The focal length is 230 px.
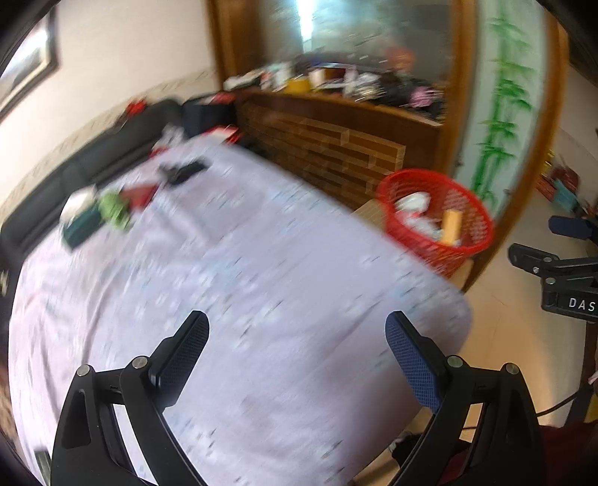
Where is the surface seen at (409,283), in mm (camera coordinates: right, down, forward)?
(142, 45, 265)

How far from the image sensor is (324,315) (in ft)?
0.828

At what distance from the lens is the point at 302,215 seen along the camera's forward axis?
36.5 cm

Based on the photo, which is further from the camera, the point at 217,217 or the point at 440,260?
the point at 217,217

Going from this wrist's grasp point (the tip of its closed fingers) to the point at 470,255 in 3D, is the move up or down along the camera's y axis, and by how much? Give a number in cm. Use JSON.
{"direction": "up", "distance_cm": 2.5}

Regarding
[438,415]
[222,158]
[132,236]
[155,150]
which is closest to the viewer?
[438,415]

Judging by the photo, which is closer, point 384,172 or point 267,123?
point 384,172

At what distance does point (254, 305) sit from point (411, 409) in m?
0.216

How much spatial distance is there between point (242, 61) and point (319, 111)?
810mm

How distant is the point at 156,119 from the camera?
111.4 centimetres

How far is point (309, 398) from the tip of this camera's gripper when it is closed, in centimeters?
13.0

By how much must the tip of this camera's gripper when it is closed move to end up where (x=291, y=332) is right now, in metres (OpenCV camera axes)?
(-0.007, 0.058, 0.113)

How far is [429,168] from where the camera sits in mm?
564

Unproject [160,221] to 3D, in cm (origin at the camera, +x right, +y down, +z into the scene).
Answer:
(-26.6, -5.1, 38.7)

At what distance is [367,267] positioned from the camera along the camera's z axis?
0.950ft

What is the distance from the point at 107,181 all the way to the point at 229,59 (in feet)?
3.465

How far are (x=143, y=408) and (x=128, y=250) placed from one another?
41.2 cm

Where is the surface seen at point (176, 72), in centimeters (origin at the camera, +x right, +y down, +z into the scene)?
(-89.4, -129.4, 114.1)

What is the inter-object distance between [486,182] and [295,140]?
2.472ft

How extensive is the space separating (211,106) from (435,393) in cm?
146.0

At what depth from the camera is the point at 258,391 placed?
19.9 cm

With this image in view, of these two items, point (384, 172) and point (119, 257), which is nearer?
point (119, 257)

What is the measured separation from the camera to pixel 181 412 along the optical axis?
0.178 metres

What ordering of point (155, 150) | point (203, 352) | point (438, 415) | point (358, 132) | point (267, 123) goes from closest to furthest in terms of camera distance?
point (438, 415) → point (203, 352) → point (358, 132) → point (267, 123) → point (155, 150)

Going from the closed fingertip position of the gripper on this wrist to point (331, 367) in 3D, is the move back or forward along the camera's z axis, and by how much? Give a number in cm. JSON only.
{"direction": "forward", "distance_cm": 8.2}

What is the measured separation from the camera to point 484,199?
560mm

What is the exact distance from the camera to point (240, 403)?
19.1 cm
